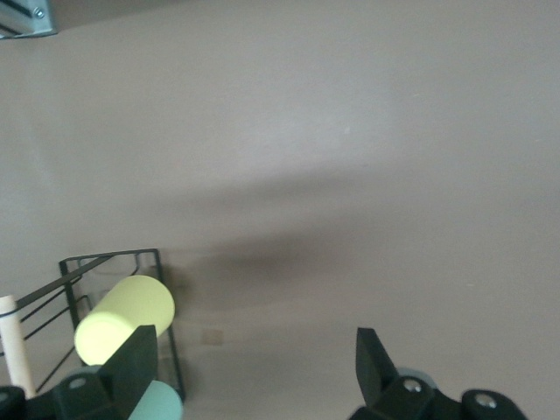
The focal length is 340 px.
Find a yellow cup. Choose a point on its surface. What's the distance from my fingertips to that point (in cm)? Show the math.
Where the fingertips would meet: pixel (259, 334), depth ~ 16.4 cm
Yellow cup: pixel (138, 301), depth ~ 35.2 cm
Ahead = object depth - fingertip depth = 35.2 - 16.4 = 18.8 cm
Right of the fingertips ~ -13.9 cm
Down from the fingertips ~ 3.4 cm
Distance = sqrt(ahead**2 + right**2 + down**2) = sqrt(18.8**2 + (-13.9)**2 + 3.4**2) = 23.6 cm
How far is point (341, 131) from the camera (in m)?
0.420
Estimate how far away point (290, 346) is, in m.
0.466
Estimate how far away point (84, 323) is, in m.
0.313
